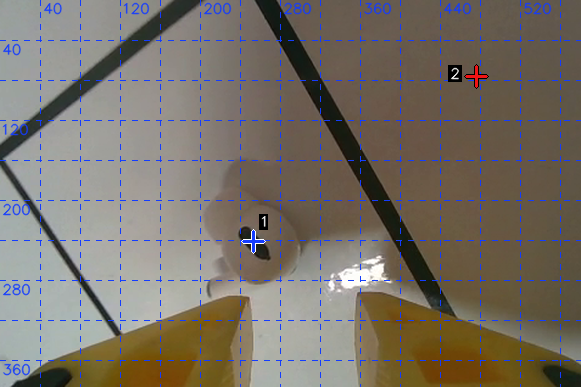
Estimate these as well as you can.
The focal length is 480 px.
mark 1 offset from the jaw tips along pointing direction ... 1.1 centimetres
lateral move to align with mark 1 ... 1.0 centimetres to the left
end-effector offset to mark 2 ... 2.8 centimetres to the right, 4.7 centimetres up, 0.8 centimetres forward
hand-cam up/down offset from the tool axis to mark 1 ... 1.0 centimetres up
